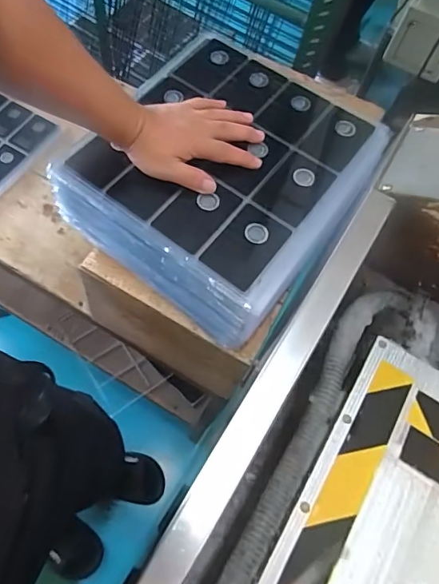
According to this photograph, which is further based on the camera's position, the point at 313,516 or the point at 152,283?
the point at 152,283

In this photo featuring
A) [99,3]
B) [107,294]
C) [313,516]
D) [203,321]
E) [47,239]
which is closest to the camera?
[313,516]

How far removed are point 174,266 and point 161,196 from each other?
0.083m

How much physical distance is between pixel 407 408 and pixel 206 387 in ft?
0.981

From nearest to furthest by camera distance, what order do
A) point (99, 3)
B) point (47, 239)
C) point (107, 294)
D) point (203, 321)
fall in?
point (203, 321), point (107, 294), point (47, 239), point (99, 3)

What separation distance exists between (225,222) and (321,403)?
229mm

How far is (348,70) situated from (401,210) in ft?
5.224

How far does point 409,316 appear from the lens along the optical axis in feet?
1.928

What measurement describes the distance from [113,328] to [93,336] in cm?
37.6

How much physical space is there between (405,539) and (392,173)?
1.184 ft

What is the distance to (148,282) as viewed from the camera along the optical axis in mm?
562

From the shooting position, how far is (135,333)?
27.59 inches

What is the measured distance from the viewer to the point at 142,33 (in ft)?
3.479

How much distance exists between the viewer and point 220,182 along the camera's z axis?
1.687ft

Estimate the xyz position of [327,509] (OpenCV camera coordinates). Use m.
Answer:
(0.100, 0.205, 0.479)

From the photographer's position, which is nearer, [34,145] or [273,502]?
[273,502]

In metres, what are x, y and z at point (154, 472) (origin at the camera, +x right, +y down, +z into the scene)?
(-0.172, 0.450, 1.209)

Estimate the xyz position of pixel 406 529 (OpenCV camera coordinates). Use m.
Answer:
(0.174, 0.222, 0.484)

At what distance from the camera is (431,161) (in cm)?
49.6

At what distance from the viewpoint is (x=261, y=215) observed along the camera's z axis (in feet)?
1.648

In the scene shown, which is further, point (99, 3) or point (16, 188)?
point (99, 3)

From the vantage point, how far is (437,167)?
1.599 ft

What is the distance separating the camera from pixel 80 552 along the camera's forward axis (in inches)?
42.94
